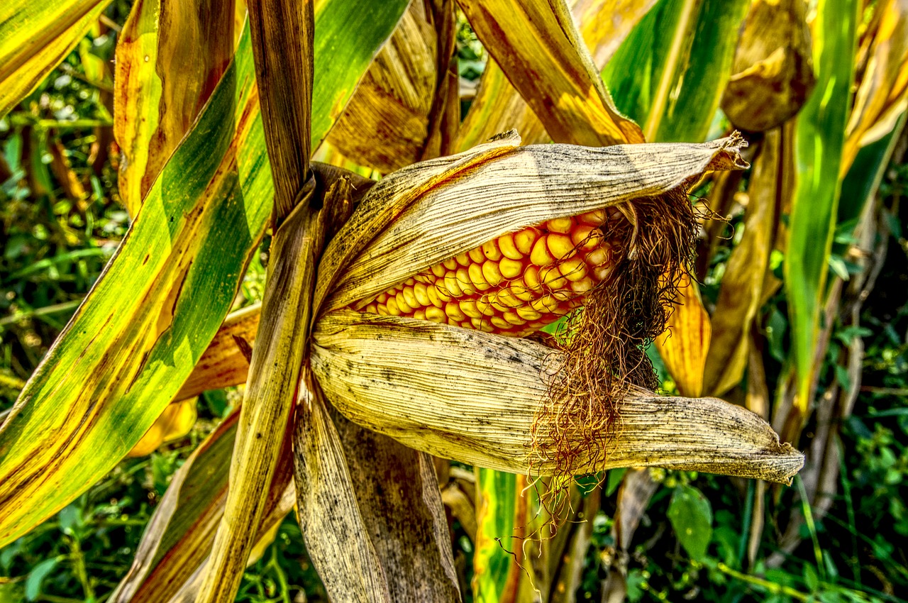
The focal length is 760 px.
which of the dried corn husk at [506, 401] and pixel [606, 24] does the camera see from farther away
(A) the dried corn husk at [506, 401]
(B) pixel [606, 24]
(B) pixel [606, 24]

What's the camera's distance to the corn cob?
(A) 34 cm
(B) 57 cm
(C) 94 cm
(D) 156 cm
(A) 34 cm

pixel [327, 39] further than 20 cm from cam
(A) Yes
(B) No
(A) Yes

Does pixel [489, 181] fall at a range of less than 70 cm from the camera?
(A) Yes
(B) No
(A) Yes

The corn cob at [512, 278] from the dried corn husk at [506, 401], distance?
(A) 3 cm
(B) 6 cm
(B) 6 cm

